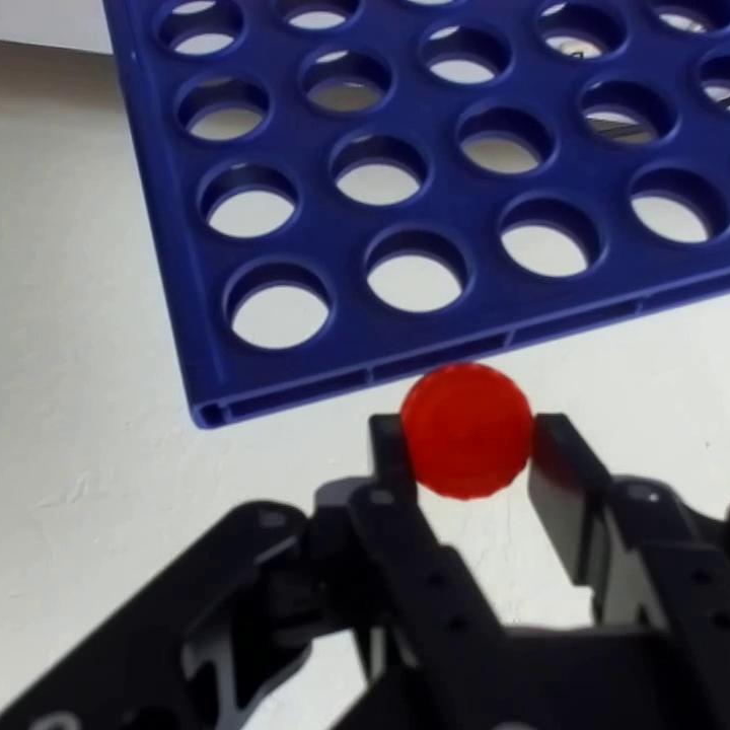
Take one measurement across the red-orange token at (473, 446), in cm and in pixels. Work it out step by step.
Real size ≈ 2.9 cm
Edge pixels: (455, 365), (484, 496)
Size in pixels = √((484 - 455)² + (496 - 365)²) = 134 px
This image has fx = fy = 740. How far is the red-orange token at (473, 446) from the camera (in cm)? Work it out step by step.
Depth = focal length · real size / size in pixels = 740 · 2.9 / 134 = 16.0 cm
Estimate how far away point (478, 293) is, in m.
0.176
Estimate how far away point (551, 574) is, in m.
0.390
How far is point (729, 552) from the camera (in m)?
0.118
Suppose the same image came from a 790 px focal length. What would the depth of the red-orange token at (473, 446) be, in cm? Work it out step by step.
Depth = focal length · real size / size in pixels = 790 · 2.9 / 134 = 17.1 cm
